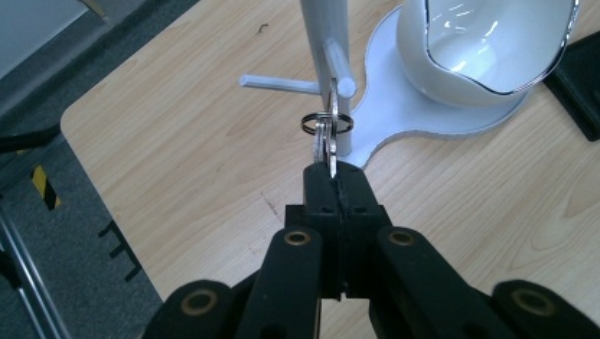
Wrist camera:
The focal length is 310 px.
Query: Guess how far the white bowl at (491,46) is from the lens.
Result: 0.310 metres.
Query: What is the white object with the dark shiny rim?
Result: A bowl or cup
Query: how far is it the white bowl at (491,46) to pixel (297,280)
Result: 0.345 metres.
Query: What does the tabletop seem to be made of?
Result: Light wood or wood laminate
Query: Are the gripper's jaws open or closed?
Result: The jaws are closed on a small metal item with a ring.
